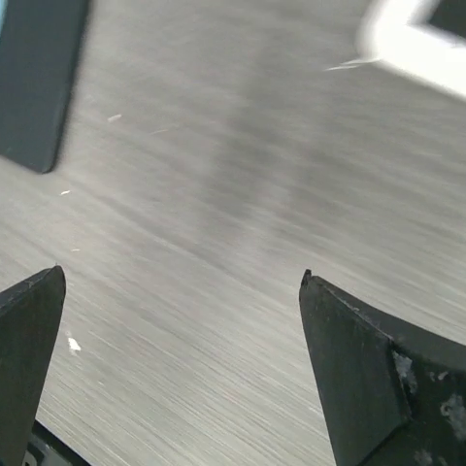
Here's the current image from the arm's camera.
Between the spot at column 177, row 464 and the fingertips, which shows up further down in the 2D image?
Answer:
the spot at column 177, row 464
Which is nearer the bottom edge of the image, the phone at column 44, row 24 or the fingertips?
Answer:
the fingertips
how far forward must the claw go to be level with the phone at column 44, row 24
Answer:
about 22.1 centimetres
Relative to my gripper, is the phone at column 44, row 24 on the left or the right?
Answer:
left
